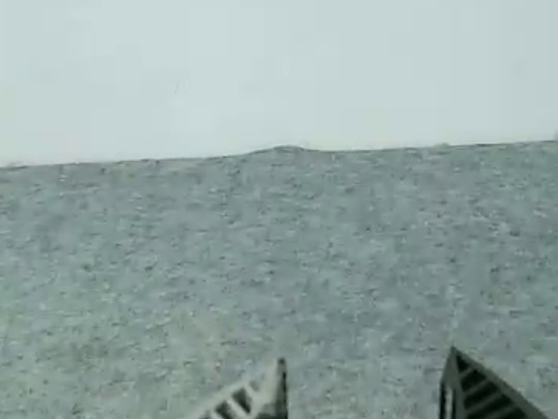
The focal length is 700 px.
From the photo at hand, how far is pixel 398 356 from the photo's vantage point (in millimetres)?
297

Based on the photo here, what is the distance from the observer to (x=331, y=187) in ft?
1.39

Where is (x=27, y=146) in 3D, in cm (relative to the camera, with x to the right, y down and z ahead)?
(-17.0, -4.2, 50.3)

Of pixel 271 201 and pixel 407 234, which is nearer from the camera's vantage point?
pixel 407 234

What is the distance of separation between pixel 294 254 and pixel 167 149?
0.15 m

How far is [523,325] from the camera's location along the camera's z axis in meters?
0.30

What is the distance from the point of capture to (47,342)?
346 mm

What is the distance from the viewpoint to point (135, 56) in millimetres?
454

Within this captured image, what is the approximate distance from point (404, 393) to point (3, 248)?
260 millimetres

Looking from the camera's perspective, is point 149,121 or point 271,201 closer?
point 271,201

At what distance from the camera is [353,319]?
32.2 cm

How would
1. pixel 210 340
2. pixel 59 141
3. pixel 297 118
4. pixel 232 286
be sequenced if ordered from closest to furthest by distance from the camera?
pixel 210 340, pixel 232 286, pixel 297 118, pixel 59 141

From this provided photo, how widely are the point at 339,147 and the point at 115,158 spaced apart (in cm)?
15.4

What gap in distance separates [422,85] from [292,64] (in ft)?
0.27

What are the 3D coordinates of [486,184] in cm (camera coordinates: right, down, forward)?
(12.1, -1.5, 39.8)

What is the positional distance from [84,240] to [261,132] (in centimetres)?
13.1

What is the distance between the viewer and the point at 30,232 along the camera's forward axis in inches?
17.12

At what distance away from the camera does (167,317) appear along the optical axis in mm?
346

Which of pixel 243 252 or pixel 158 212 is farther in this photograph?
pixel 158 212

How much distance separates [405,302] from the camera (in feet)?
1.07

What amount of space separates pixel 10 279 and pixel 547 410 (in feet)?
0.94

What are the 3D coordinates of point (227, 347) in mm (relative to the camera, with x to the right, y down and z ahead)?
(-23, 63, 320)

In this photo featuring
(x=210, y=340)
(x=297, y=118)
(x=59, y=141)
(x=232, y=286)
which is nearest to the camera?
(x=210, y=340)
